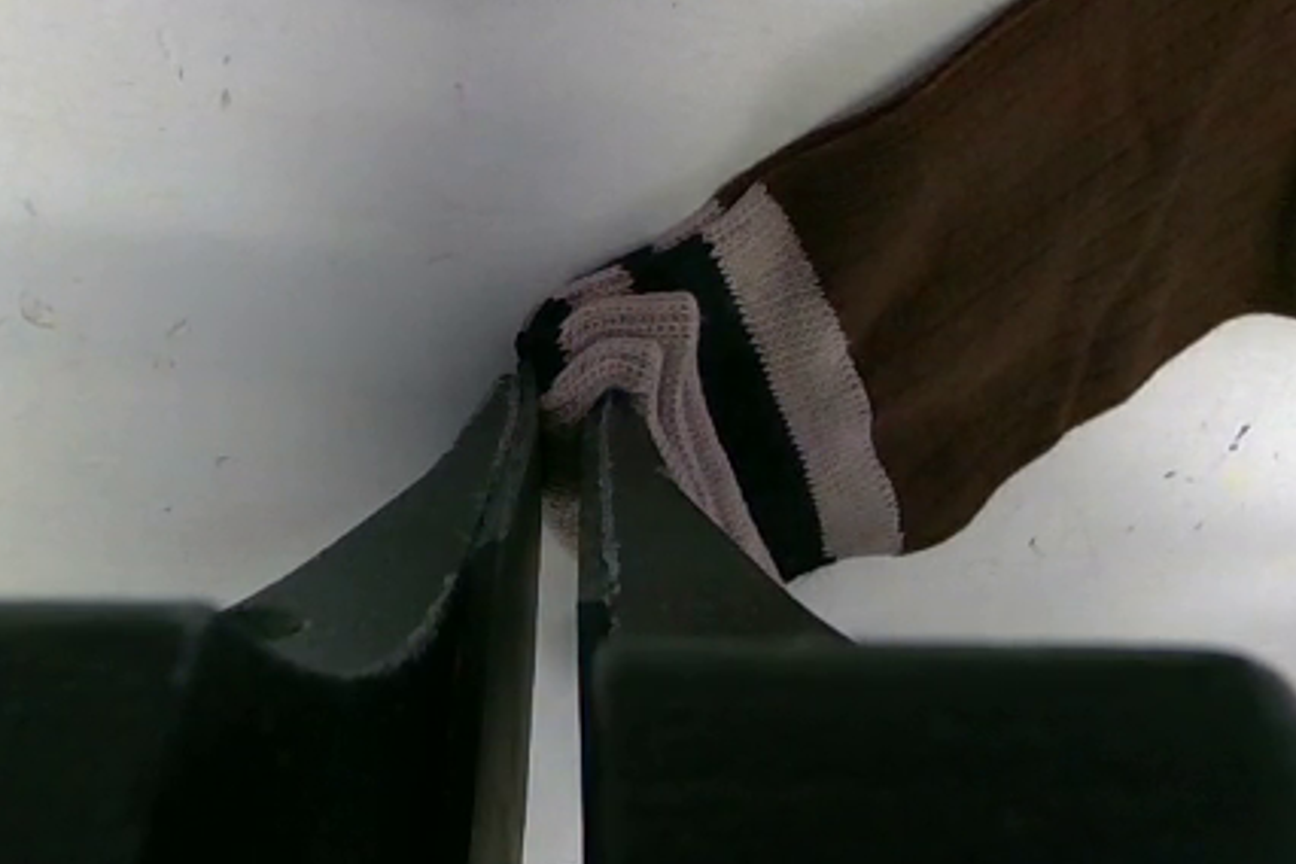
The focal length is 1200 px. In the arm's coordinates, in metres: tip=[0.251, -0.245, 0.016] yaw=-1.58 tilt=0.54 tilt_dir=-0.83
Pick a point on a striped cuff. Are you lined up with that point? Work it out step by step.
Striped cuff: at (713, 327)
Where the gripper would land: (546, 374)
Offset right in the image ≈ 0.022 m
Offset up in the image ≈ 0.005 m
Image right, in the arm's axes = (cos(yaw), sin(yaw)) = (cos(-1.58), sin(-1.58)) = (-0.009, -1.000)
Image up, in the arm's axes = (-sin(yaw), cos(yaw)) = (1.000, -0.009)
Move = offset right × image right + offset up × image up = 0.022 × (-0.009, -1.000) + 0.005 × (1.000, -0.009) = (0.005, -0.022) m
Goal = tip + move = (0.251, -0.245) + (0.005, -0.022) = (0.256, -0.267) m
Length of the move = √(0.005² + (-0.022)²) = 0.023 m
Lined up (within 0.02 m)? 0.023 ≥ 0.02, so no
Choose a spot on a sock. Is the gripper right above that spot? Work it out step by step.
Sock: at (1251, 108)
Where the gripper would land: (546, 374)
Offset right in the image ≈ 0.106 m
Offset up in the image ≈ 0.026 m
Image right, in the arm's axes = (cos(yaw), sin(yaw)) = (cos(-1.58), sin(-1.58)) = (-0.009, -1.000)
Image up, in the arm's axes = (-sin(yaw), cos(yaw)) = (1.000, -0.009)
Move = offset right × image right + offset up × image up = 0.106 × (-0.009, -1.000) + 0.026 × (1.000, -0.009) = (0.025, -0.106) m
Goal = tip + move = (0.251, -0.245) + (0.025, -0.106) = (0.276, -0.351) m
Length of the move = √(0.025² + (-0.106)²) = 0.109 m
Lined up (within 0.02 m)? 0.109 ≥ 0.02, so no
